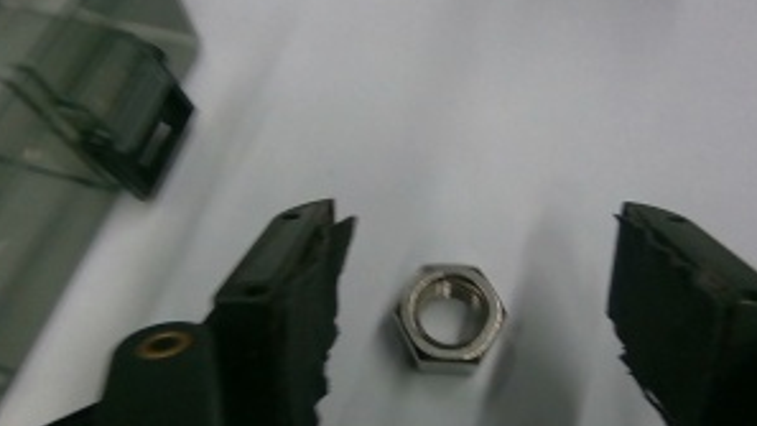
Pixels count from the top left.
Determine the physical width of the hex nut at x=442, y=281.
Answer: Approximately 2.2 centimeters.
i need the depth for the hex nut at x=442, y=281
Answer: Approximately 11.8 centimeters.
